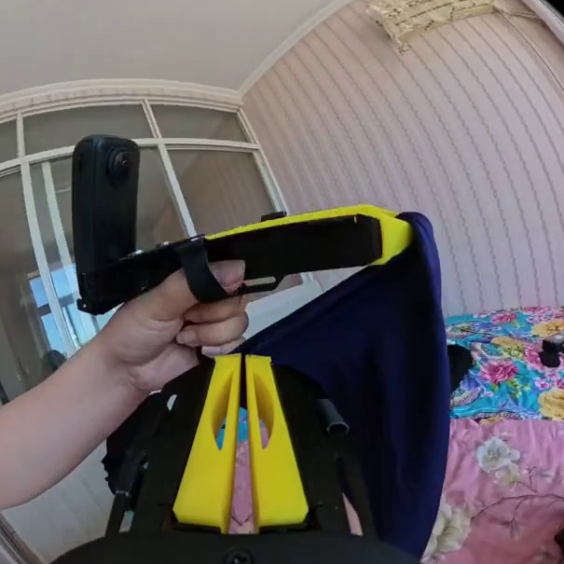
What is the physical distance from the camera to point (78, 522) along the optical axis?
2.276 ft

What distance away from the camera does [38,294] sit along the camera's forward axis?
1.03 metres

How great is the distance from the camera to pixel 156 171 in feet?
5.52

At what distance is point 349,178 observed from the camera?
1.94 meters

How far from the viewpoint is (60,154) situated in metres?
1.18

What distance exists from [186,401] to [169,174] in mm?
1947

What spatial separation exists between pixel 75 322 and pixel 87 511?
3.507ft

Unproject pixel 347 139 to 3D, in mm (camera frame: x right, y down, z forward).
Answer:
(510, -1086, 1888)

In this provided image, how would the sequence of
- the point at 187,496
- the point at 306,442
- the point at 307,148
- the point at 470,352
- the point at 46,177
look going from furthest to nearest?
the point at 307,148
the point at 46,177
the point at 470,352
the point at 306,442
the point at 187,496

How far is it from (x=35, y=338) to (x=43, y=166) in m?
1.05

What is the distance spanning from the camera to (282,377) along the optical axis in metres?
0.10

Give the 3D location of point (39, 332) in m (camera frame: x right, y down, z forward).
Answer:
(-1.267, 0.179, 0.988)

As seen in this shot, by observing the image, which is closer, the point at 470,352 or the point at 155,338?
the point at 155,338

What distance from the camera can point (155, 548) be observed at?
29mm

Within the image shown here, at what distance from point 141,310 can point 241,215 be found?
82.19 inches

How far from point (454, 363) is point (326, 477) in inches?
43.24

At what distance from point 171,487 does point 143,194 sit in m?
1.92

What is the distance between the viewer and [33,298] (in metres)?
1.01

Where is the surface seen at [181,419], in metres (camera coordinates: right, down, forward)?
(-0.032, 0.043, 0.072)

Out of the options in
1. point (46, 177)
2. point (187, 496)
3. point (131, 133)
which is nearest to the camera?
point (187, 496)

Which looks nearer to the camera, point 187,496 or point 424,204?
point 187,496

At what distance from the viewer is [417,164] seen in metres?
1.61

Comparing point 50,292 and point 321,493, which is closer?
point 321,493
